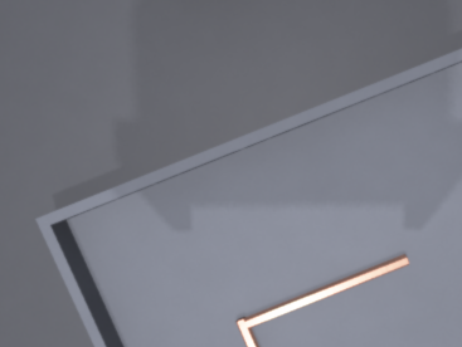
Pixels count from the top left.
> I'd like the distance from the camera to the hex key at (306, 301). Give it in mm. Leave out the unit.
185
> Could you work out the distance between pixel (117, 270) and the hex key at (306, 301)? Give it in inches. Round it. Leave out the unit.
3
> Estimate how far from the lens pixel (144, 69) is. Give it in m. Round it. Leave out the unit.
0.19
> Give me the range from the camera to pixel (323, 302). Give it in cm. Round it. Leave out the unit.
19
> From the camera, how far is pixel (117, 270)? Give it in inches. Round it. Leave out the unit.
8
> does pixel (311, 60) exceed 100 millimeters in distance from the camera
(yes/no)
Yes
